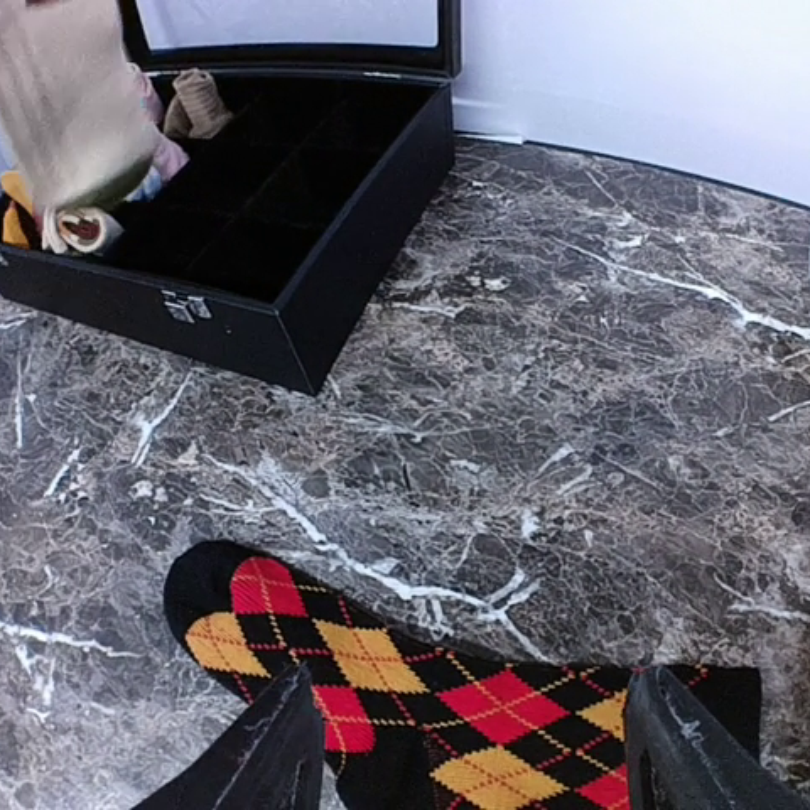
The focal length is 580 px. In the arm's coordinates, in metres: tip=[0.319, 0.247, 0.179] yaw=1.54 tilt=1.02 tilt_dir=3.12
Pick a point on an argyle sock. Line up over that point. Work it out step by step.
Argyle sock: pixel (432, 726)
Spot straight below the gripper: (484, 723)
Error right in the image ~ -0.023 m
Error up in the image ~ -0.002 m
Image right, in the arm's axes = (cos(yaw), sin(yaw)) = (cos(1.54), sin(1.54)) = (0.031, 1.000)
Image up, in the arm's axes = (-sin(yaw), cos(yaw)) = (-1.000, 0.031)
Move = error right * image right + error up * image up = -0.023 * (0.031, 1.000) + (-0.002) * (-1.000, 0.031) = (0.001, -0.023) m
Goal = tip + move = (0.319, 0.247) + (0.001, -0.023) = (0.320, 0.224) m
Distance to move = sqrt(0.001**2 + (-0.023)**2) = 0.023 m
Lined up before moving (within 0.02 m)? 0.023 >= 0.02, so no
